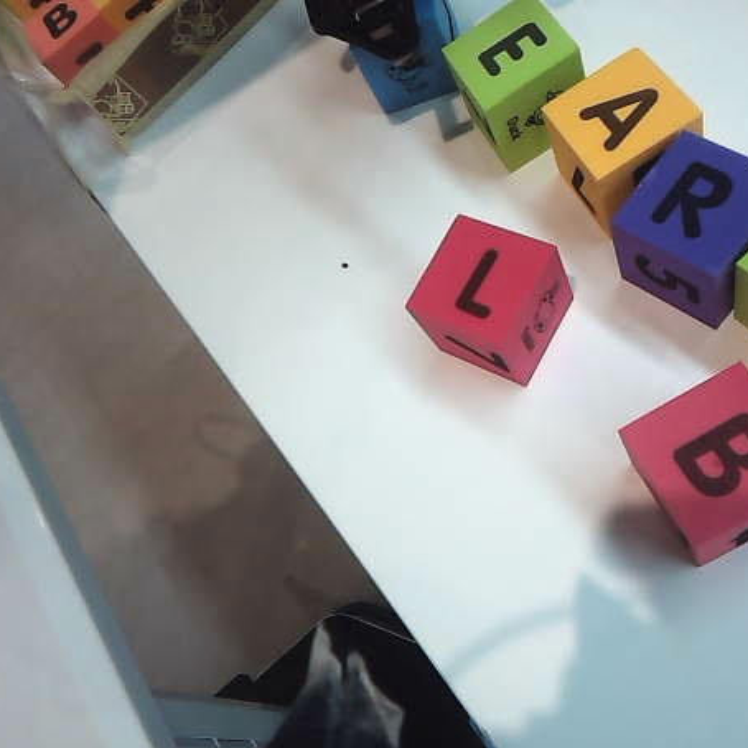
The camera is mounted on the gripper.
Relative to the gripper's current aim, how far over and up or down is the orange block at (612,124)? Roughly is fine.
90 millimetres to the right and 11 millimetres up should do it.
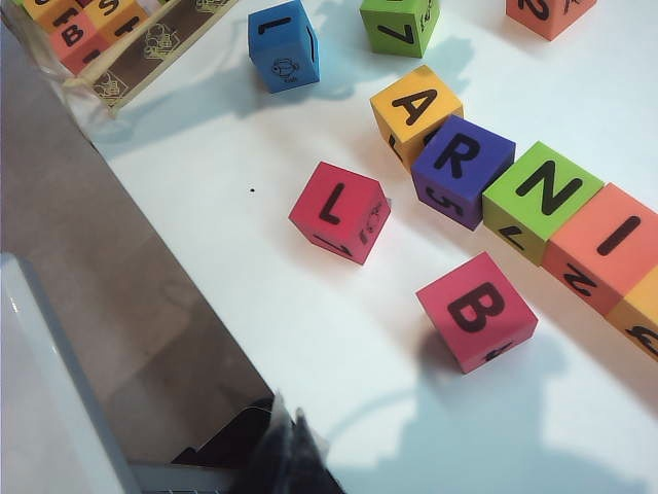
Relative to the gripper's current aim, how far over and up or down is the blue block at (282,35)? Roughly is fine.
45 millimetres to the left and 24 millimetres up should do it.
